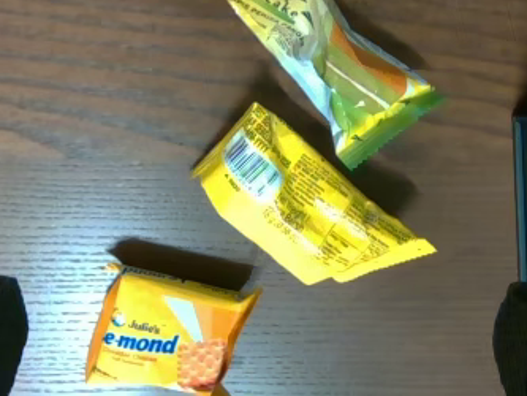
If this image were projected onto a thin screen and watched from in front of the screen, would the yellow snack packet at [282, 195] appear to the left or right of the green packet at [371, 97]?
=> left
If the camera pans left, does the green packet at [371, 97] leave the frame later or earlier than whatever is at the centre right now?
=> earlier
Measuring in pixels up from the bottom edge of the photo, is the yellow snack packet at [282, 195] at a lesser height than the green packet at [371, 97]?
=> yes
